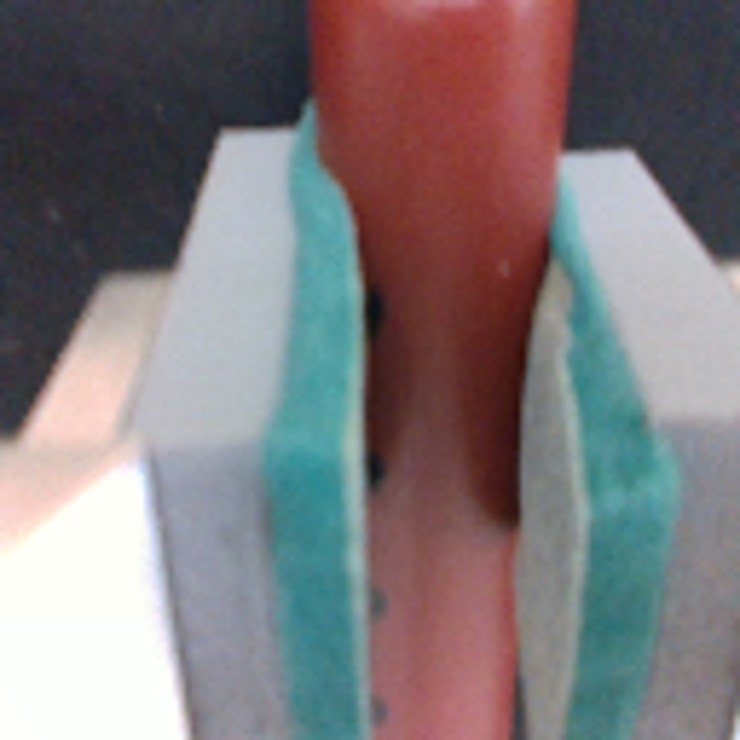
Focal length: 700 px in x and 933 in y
Question: Could you estimate how far pixel <471, 407> is from the camera?
Answer: Approx. 3.1 inches

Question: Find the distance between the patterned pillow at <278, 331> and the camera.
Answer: Can't see any patterned pillow

Question: What distance separates pixel <396, 540> from pixel <552, 49>?
Answer: Approx. 1.7 inches

